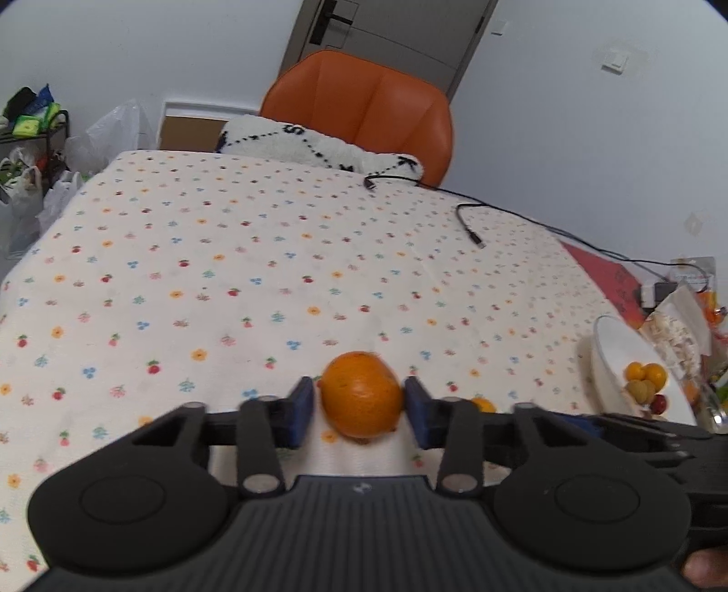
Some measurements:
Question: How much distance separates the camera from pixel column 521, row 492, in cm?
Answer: 5.3 centimetres

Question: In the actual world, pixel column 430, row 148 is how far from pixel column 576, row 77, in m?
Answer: 0.796 metres

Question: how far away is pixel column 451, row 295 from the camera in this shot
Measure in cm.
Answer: 28.8 centimetres

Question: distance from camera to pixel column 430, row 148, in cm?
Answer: 73.8 centimetres

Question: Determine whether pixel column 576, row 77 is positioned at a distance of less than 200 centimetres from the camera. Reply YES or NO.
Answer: YES

